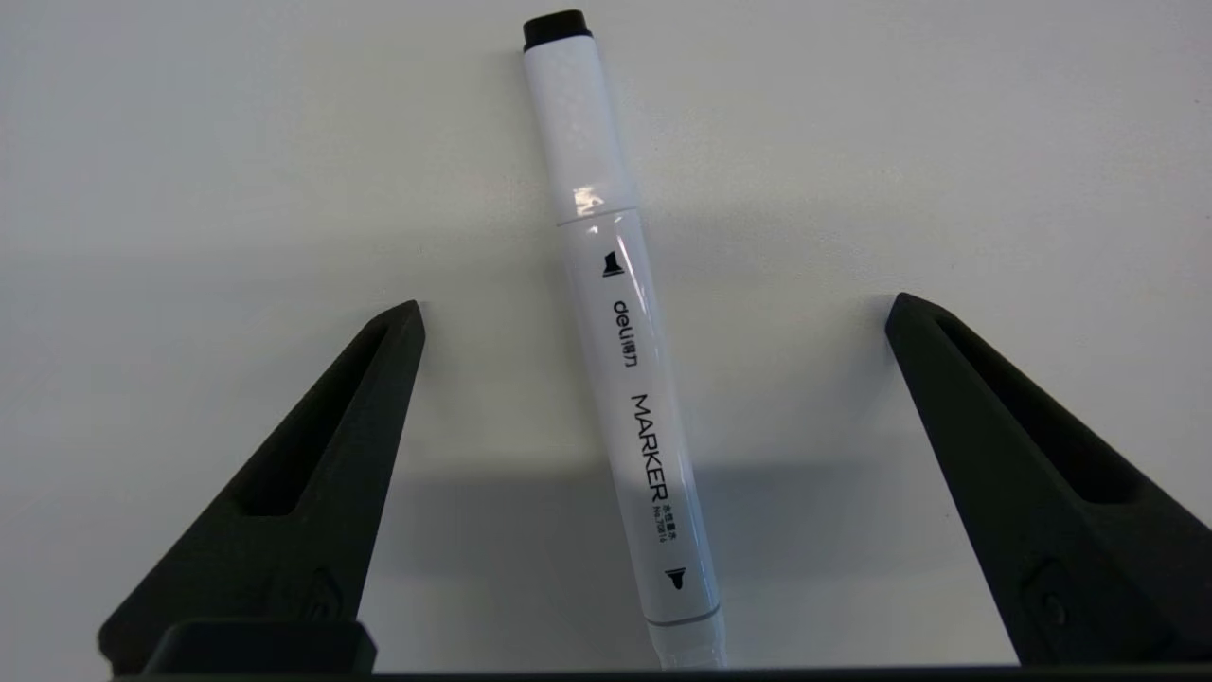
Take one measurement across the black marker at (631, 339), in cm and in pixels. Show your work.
Real size ≈ 1.5 cm
Edges: (583, 350), (659, 334)
Apparent size = √((659 - 583)² + (350 - 334)²) = 78 px
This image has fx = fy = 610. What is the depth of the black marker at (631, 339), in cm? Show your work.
Depth = focal length · real size / apparent size = 610 · 1.5 / 78 = 11.7 cm
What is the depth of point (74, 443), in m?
0.131
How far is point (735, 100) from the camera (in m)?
0.122
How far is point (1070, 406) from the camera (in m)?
0.130
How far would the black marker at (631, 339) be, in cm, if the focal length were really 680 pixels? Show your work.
Depth = focal length · real size / apparent size = 680 · 1.5 / 78 = 13.1 cm
